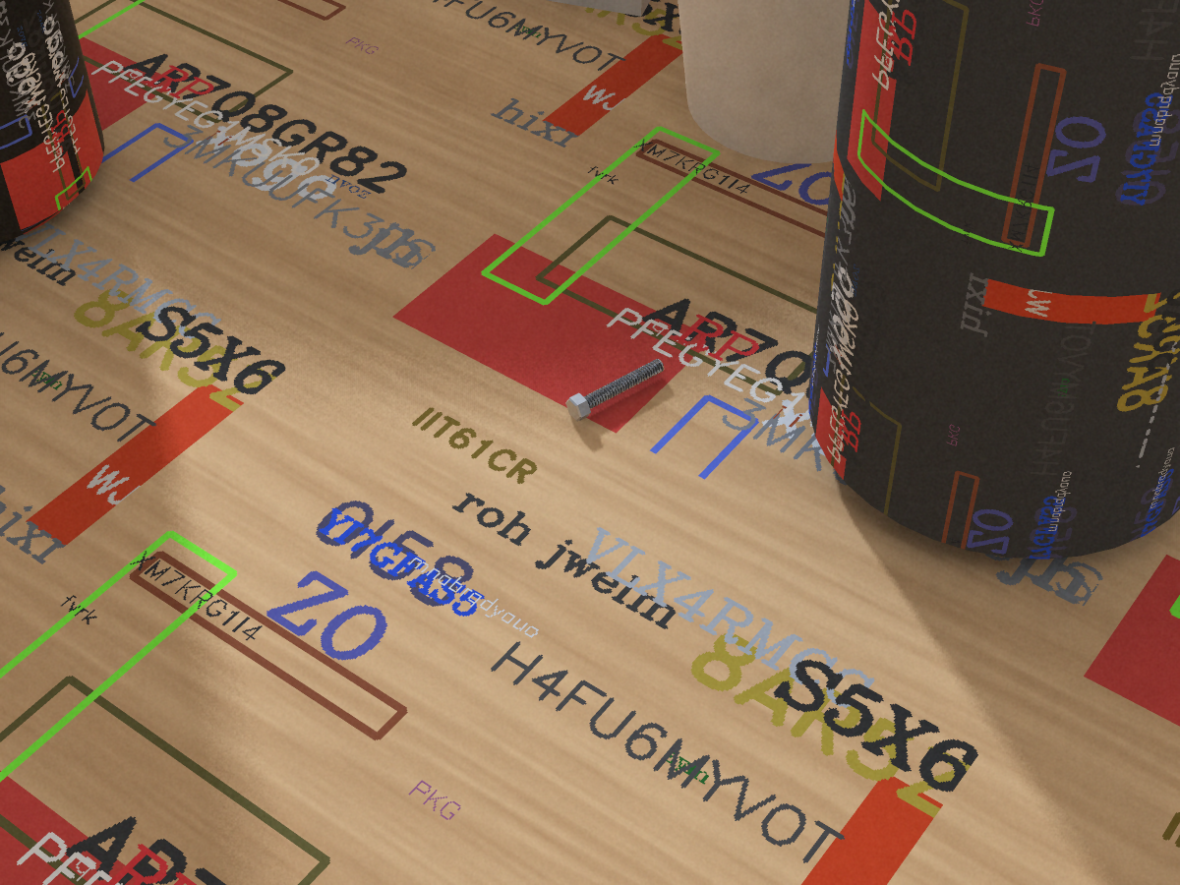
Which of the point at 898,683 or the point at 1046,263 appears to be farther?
the point at 898,683

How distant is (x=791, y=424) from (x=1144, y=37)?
0.421ft

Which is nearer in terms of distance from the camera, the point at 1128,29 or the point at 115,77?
the point at 1128,29

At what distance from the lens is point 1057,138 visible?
25.8cm

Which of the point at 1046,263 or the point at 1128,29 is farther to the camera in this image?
the point at 1046,263

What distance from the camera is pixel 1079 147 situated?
258mm

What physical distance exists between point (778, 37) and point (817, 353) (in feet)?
0.293

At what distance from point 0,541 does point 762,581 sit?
144 mm

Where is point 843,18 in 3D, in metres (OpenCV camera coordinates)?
(0.055, -0.092, 0.383)

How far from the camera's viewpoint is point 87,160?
15.77 inches

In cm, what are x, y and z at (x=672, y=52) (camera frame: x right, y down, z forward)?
(2.1, -9.9, 44.9)

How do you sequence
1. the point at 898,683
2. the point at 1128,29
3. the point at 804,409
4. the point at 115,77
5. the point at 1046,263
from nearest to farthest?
the point at 1128,29 → the point at 1046,263 → the point at 898,683 → the point at 804,409 → the point at 115,77

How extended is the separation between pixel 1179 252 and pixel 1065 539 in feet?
0.216

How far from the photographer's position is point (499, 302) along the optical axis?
0.382 m

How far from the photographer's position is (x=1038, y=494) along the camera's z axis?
0.310 m

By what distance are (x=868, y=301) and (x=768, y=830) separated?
0.091 metres

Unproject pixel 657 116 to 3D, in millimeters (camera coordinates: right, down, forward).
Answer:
(16, -79, 429)

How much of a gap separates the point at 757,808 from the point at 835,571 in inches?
2.13

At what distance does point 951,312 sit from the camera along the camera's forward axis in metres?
0.289

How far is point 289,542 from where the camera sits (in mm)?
335

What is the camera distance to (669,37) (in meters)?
0.453

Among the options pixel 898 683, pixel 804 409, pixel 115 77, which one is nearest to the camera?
pixel 898 683

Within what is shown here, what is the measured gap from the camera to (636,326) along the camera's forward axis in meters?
0.376
